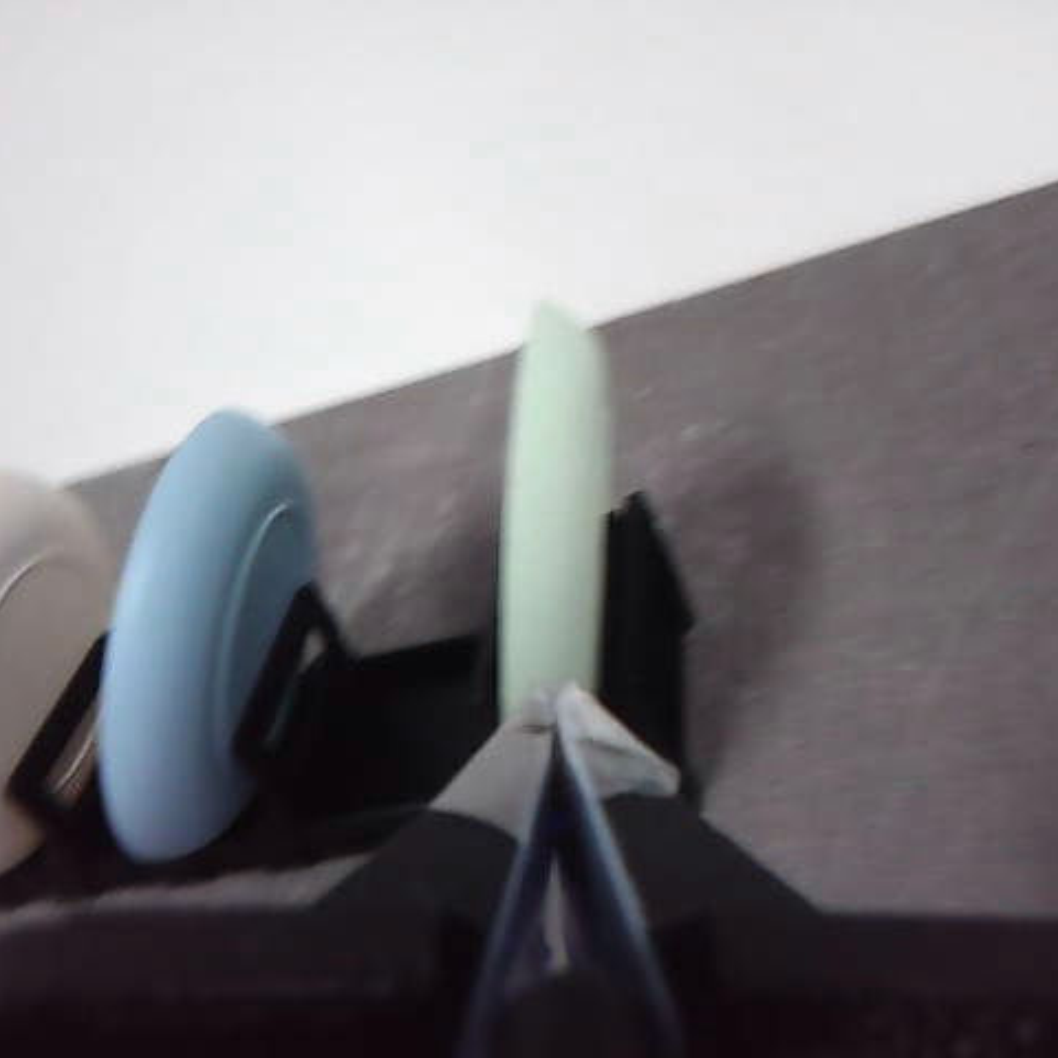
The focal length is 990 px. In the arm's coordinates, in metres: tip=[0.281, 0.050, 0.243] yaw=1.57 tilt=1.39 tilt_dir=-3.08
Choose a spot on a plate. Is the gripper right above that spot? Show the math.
Plate: at (223, 538)
Going straight down, the gripper lands: below the picture
Offset right in the picture ≈ -0.153 m
Offset up in the picture ≈ 0.215 m
Picture right, in the arm's axes = (cos(yaw), sin(yaw)) = (cos(1.57), sin(1.57)) = (0.001, 1.000)
Picture up, in the arm's axes = (-sin(yaw), cos(yaw)) = (-1.000, 0.001)
Move = offset right × picture right + offset up × picture up = -0.153 × (0.001, 1.000) + 0.215 × (-1.000, 0.001) = (-0.215, -0.153) m
Target = tip + move = (0.281, 0.050) + (-0.215, -0.153) = (0.066, -0.103) m
Distance to move = √((-0.215)² + (-0.153)²) = 0.264 m
Lined up (within 0.02 m)? 0.264 ≥ 0.02, so no
